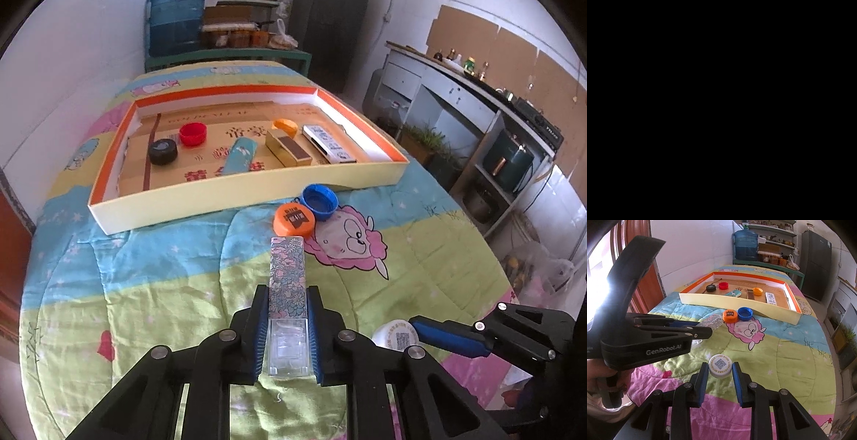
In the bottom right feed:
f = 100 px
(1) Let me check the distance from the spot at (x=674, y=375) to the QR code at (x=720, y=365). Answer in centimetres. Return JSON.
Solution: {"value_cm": 7.2}
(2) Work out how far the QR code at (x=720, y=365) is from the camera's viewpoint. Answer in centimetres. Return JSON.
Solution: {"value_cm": 12.0}
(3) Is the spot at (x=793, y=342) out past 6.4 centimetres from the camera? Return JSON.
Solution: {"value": true}
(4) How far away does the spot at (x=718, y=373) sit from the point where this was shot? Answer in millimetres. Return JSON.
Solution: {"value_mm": 113}
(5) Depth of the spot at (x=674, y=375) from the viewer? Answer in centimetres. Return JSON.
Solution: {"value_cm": 13.4}
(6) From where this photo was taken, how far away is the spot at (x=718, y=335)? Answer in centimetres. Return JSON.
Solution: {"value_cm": 17.9}
